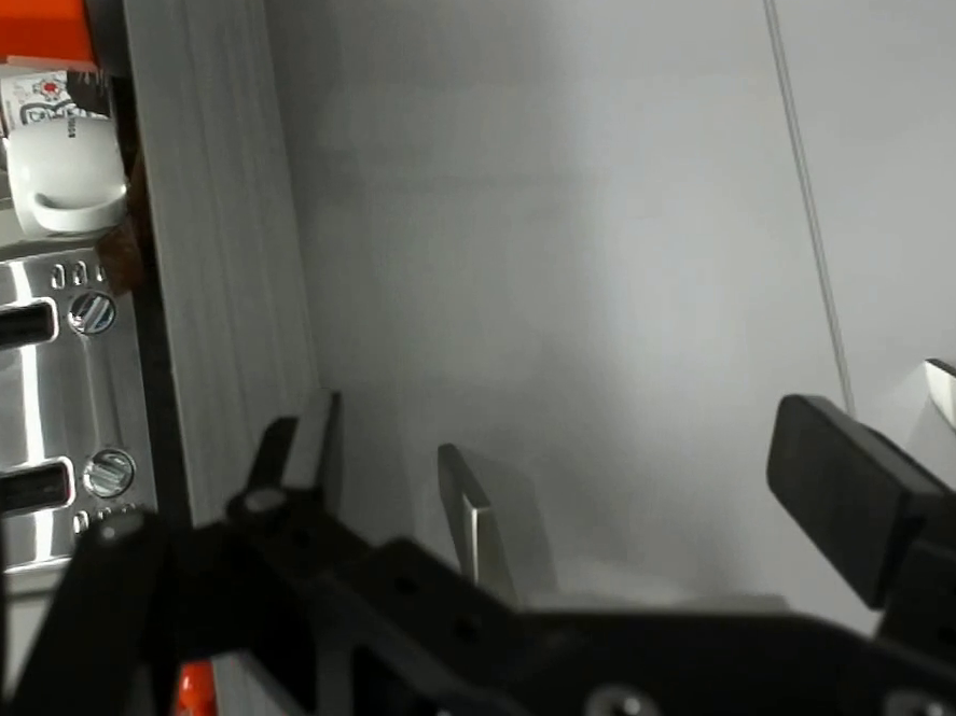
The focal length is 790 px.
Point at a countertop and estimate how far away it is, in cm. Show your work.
Pixel: (225, 210)
Edges: (153, 233), (293, 214)
Size in the image = √((293 - 153)² + (233 - 214)²) = 141 px
Physical size ≈ 3.8 cm
Depth = focal length × physical size / size in the image = 790 × 3.8 / 141 = 21.3 cm
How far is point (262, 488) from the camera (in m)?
0.119
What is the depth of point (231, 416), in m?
0.209
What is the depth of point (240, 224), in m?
0.217
